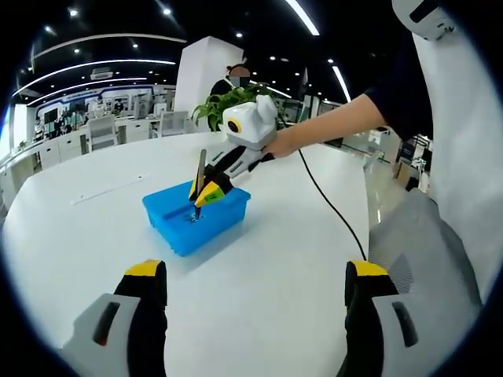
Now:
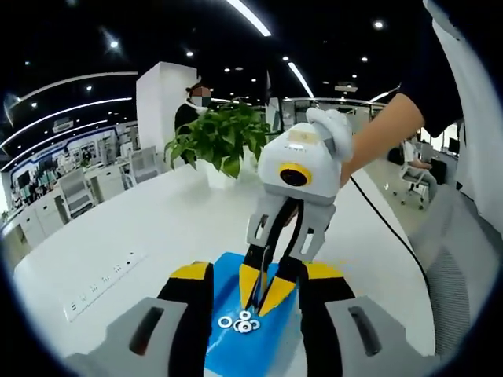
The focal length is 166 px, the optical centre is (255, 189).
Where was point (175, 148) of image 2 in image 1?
[203, 110]
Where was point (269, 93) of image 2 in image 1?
[304, 89]
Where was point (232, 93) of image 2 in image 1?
[274, 82]
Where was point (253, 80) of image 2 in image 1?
[296, 74]
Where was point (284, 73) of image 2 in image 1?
[327, 74]
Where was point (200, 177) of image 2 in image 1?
[220, 141]
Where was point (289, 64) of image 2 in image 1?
[333, 67]
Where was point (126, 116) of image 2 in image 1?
[165, 79]
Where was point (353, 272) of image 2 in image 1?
[299, 225]
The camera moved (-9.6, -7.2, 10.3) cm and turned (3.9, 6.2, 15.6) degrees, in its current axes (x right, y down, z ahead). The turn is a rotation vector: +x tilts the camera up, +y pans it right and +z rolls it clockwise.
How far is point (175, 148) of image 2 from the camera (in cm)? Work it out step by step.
In image 1: (203, 110)
Lens distortion: too large to triangulate
Depth by eye ≈ 50.5 cm
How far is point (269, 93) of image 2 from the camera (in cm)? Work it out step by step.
In image 1: (304, 89)
Lens distortion: too large to triangulate
Depth by eye ≈ 170.8 cm
